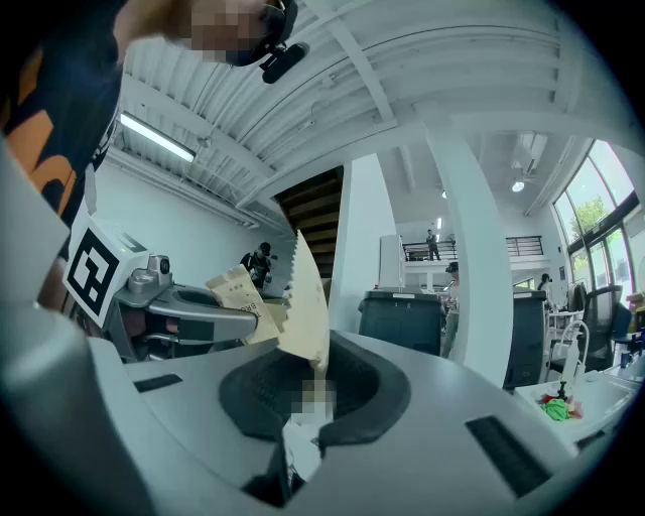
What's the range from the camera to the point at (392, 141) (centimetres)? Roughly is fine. Close to 116 cm.
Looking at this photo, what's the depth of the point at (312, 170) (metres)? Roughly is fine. I'd estimate 1.71 m.
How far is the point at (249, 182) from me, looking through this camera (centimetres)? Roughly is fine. Estimated at 239 cm.
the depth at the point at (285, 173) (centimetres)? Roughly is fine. The point at (285, 173) sits about 181 cm away.
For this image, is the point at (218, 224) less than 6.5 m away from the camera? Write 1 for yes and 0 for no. 1
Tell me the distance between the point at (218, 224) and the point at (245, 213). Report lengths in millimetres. About 685 mm.
